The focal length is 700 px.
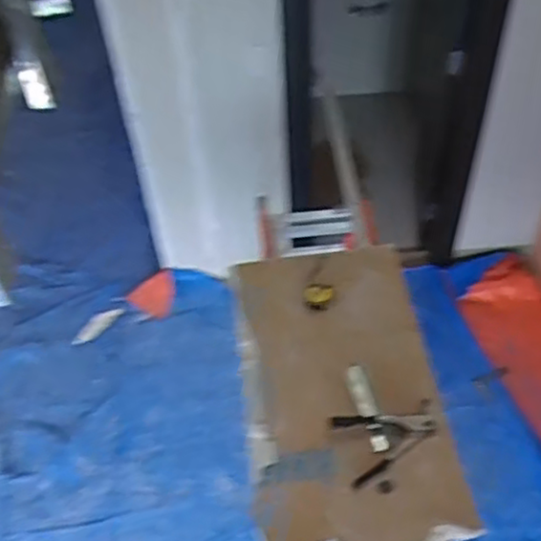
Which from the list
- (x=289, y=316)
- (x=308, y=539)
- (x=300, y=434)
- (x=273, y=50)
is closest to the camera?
(x=308, y=539)

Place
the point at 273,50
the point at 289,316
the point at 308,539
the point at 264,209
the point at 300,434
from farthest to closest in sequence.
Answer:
the point at 273,50 > the point at 264,209 > the point at 289,316 > the point at 300,434 > the point at 308,539

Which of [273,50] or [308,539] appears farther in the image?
[273,50]

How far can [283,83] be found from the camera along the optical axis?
272.8 cm

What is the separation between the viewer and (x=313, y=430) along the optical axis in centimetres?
161.0

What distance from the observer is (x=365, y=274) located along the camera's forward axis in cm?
185.7

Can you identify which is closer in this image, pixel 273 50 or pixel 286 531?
pixel 286 531

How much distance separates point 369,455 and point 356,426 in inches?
2.80

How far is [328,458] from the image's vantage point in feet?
5.08

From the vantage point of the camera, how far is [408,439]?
5.096 ft

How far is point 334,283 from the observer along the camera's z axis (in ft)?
6.04

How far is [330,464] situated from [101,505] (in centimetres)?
153.3

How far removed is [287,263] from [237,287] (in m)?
0.15

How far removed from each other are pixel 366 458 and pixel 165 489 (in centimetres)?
140.9

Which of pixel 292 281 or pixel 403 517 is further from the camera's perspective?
pixel 292 281

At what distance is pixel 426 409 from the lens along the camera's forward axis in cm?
158.8

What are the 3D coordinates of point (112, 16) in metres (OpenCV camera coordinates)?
(-0.511, -0.824, 2.361)

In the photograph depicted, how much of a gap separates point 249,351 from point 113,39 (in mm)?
1310

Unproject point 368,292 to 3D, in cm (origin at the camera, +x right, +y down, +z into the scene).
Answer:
(25.9, 5.9, 184.1)

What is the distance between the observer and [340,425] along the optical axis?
1.60 meters

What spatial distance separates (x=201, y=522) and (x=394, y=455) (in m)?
1.35

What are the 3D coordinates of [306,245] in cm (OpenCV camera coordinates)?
(13.2, -9.1, 255.3)

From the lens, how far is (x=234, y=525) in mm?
2623
